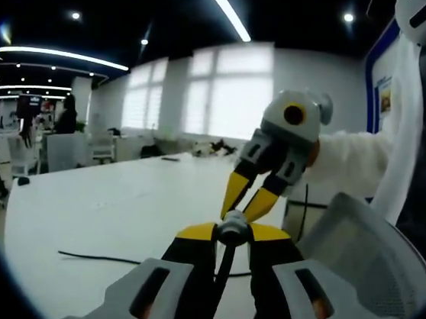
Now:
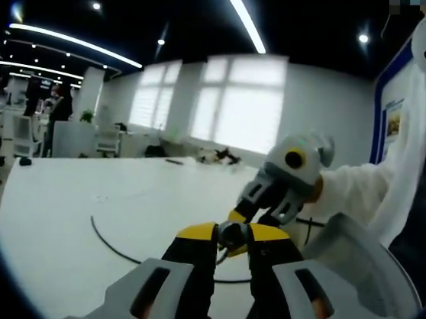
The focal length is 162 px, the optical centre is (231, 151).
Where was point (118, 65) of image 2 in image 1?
[105, 71]
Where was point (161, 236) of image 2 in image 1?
[163, 235]
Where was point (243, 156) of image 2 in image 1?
[238, 145]
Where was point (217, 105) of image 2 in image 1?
[208, 98]
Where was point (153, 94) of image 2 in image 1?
[143, 95]
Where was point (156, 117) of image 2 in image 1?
[147, 117]
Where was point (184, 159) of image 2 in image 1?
[180, 156]
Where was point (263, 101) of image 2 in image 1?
[252, 88]
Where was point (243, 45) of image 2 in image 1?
[227, 36]
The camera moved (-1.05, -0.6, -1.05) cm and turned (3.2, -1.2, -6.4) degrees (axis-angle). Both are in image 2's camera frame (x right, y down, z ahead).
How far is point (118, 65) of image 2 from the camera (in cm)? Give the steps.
In image 1: (105, 71)
Lens distortion: too large to triangulate
Estimated depth ≈ 345.0 cm
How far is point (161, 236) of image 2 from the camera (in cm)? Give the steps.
In image 1: (163, 235)
Lens distortion: too large to triangulate
Estimated depth ≈ 39.6 cm
